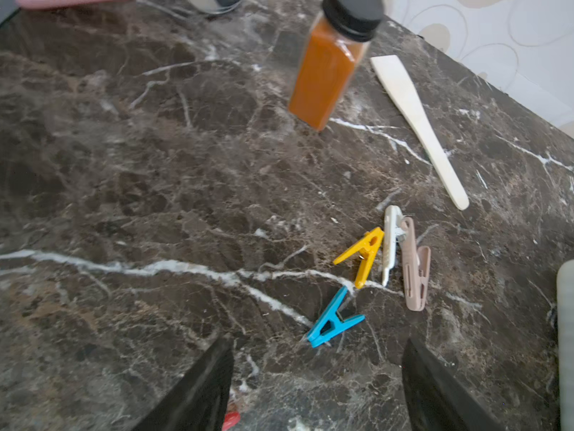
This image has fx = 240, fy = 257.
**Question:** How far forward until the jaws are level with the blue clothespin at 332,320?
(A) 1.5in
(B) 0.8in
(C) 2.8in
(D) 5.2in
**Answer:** C

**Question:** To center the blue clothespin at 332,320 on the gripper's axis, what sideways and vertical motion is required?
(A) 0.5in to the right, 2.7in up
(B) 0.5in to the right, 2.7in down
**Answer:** B

